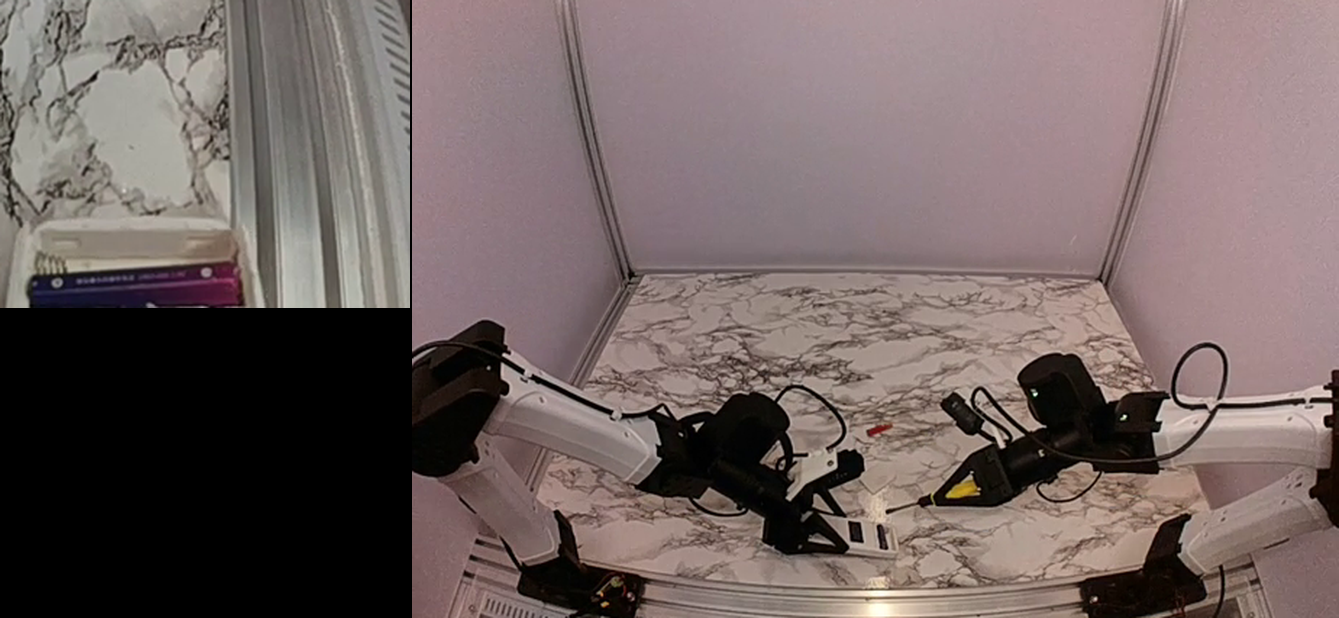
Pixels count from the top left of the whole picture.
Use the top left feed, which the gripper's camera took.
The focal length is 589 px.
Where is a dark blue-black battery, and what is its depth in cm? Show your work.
Location: (136, 289)
Opposite edges: (28, 294), (241, 284)
Size in pixels = sqrt((241 - 28)^2 + (294 - 284)^2) = 213 px
Real size: about 4.4 cm
Distance = focal length * real size / size in pixels = 589 * 4.4 / 213 = 12.2 cm
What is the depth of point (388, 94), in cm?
26.9
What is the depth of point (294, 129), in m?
0.23
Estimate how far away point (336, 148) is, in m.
0.23
